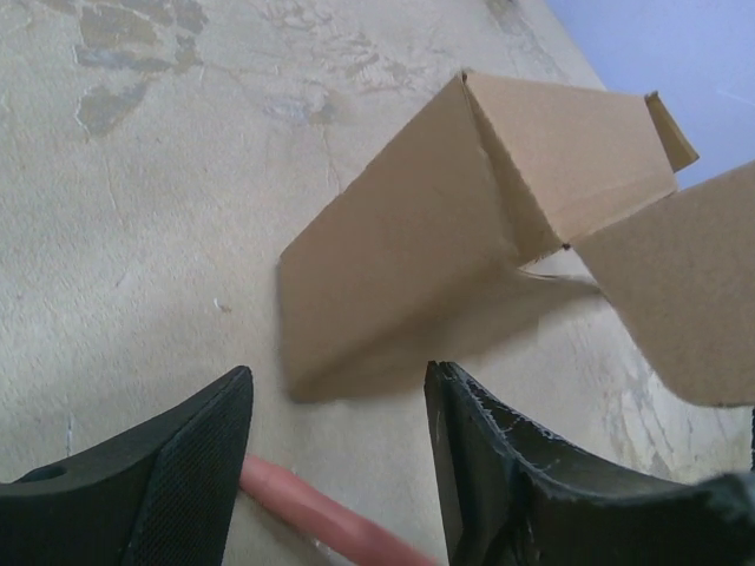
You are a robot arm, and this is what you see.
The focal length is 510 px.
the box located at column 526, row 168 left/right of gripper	right
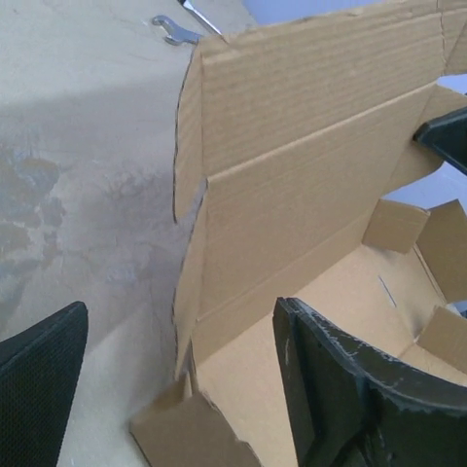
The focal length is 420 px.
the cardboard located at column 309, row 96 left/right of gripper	right
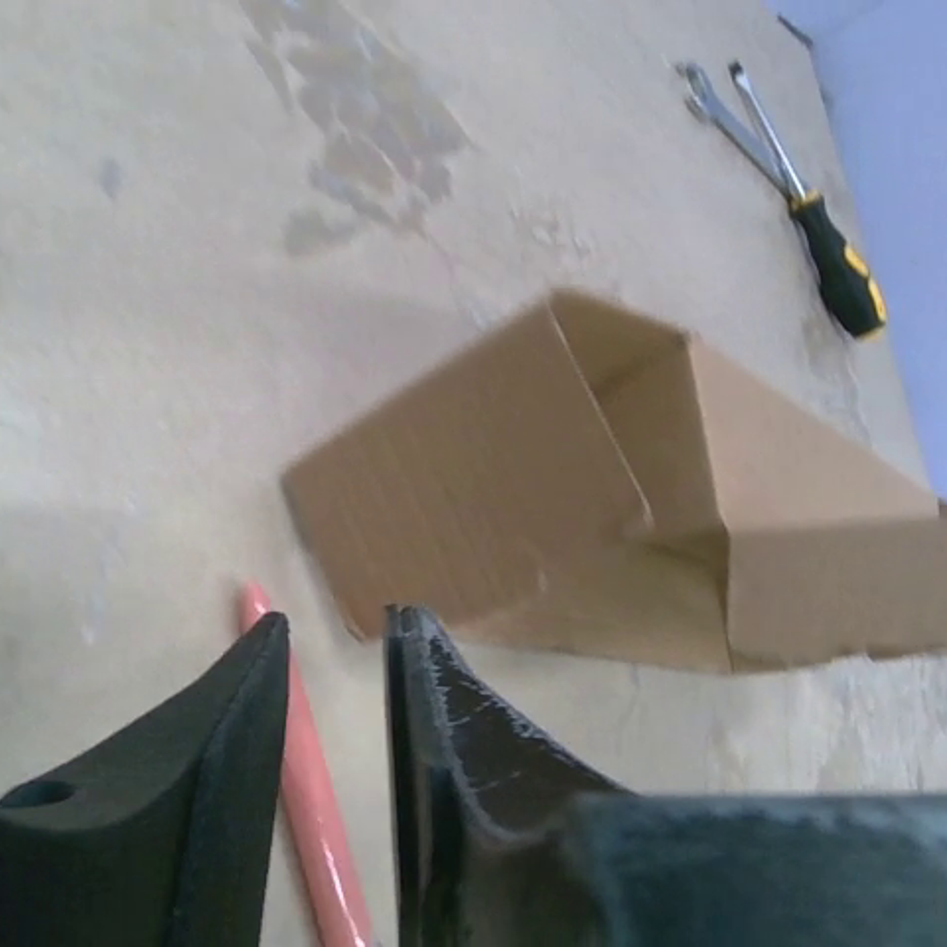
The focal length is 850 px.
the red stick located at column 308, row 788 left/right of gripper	left
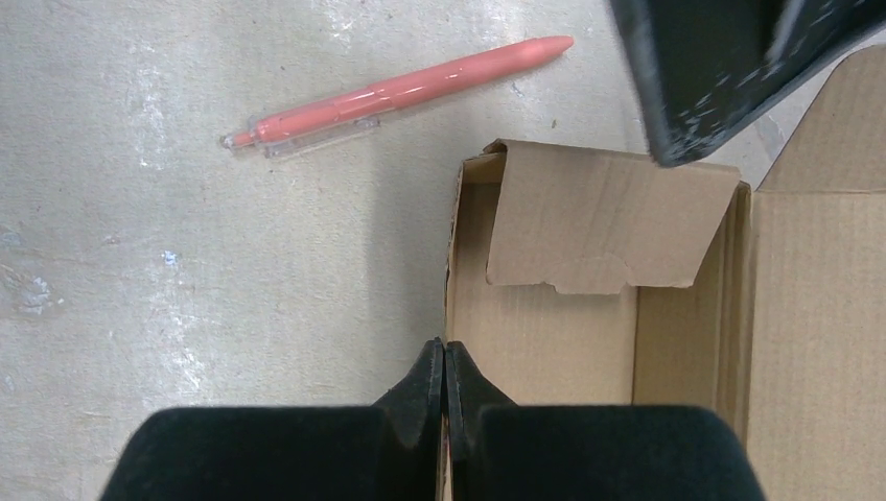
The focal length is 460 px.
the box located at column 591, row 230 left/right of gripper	right
